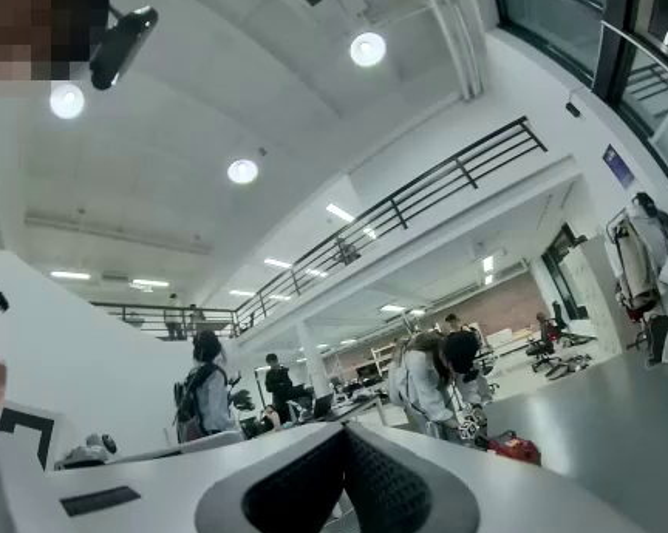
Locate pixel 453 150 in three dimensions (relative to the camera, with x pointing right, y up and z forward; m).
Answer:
(1.984, 2.035, 3.604)

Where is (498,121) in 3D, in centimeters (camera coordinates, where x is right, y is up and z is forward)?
(268.2, 256.5, 321.0)

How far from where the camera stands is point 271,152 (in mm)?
4907

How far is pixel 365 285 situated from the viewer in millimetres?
3882

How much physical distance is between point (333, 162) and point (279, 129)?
1302 millimetres

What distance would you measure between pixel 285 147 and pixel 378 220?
2.627m

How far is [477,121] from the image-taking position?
135.96 inches

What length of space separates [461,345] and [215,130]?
17.044 ft

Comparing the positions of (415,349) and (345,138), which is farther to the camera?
(345,138)

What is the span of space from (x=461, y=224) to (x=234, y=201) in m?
5.078

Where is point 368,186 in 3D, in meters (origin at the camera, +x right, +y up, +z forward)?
(0.663, 1.582, 4.521)

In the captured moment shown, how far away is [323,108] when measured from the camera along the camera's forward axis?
442.1 centimetres

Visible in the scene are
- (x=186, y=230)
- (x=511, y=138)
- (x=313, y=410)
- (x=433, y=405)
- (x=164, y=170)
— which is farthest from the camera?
(x=186, y=230)

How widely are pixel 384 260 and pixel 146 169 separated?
502.0 cm

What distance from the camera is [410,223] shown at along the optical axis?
3735 mm

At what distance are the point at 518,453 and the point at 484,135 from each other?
4377 mm

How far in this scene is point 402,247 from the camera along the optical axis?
3.585m

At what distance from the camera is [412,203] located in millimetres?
3878

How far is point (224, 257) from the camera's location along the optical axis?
6.888 meters

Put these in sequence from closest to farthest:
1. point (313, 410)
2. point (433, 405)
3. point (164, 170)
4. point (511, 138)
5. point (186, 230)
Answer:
point (433, 405)
point (313, 410)
point (511, 138)
point (164, 170)
point (186, 230)

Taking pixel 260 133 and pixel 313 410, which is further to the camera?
pixel 260 133

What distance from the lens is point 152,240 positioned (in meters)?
5.565

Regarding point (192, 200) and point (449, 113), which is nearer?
point (449, 113)
